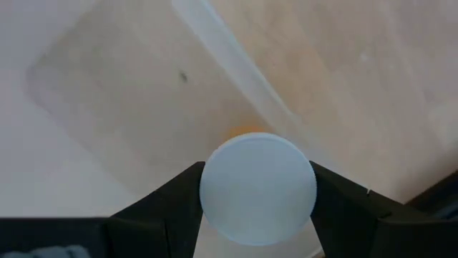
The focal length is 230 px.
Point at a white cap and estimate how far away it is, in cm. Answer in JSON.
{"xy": [258, 181], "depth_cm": 8.3}
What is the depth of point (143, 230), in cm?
4.7
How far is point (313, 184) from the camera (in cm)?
8.7
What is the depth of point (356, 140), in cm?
17.2
